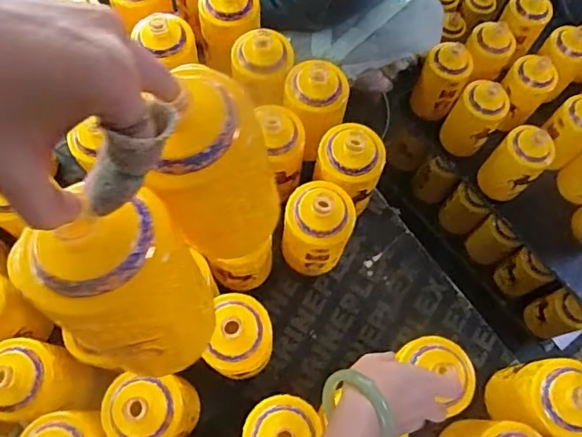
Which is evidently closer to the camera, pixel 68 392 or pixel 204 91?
pixel 204 91

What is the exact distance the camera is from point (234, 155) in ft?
1.030

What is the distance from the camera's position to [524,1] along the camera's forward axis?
109.0 centimetres

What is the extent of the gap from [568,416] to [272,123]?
0.473 metres

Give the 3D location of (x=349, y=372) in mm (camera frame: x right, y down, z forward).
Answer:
(52, 136, 465)

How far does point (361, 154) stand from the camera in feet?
2.170

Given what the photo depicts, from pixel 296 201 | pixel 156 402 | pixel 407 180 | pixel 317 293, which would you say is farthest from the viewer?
pixel 407 180

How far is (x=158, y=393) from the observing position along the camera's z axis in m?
0.566

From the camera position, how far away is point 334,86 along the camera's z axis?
2.316 ft

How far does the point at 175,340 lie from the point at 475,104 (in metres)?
0.817

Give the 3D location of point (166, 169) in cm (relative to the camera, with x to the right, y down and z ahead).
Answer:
(-7.3, -2.9, 30.7)

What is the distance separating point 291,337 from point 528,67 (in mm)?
709

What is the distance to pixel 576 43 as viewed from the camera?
1.038 metres

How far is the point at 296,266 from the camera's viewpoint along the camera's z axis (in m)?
0.738

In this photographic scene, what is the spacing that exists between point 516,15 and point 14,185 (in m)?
1.128

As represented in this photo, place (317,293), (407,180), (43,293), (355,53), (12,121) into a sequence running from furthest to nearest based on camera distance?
1. (407,180)
2. (355,53)
3. (317,293)
4. (43,293)
5. (12,121)

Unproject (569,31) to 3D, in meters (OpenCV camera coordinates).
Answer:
(0.552, -0.372, 1.043)

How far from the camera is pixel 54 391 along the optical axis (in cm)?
59.1

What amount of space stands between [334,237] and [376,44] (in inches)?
21.82

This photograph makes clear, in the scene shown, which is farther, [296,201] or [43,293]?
[296,201]

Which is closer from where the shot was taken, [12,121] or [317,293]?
[12,121]

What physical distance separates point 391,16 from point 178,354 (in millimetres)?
913

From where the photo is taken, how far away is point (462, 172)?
1145 mm
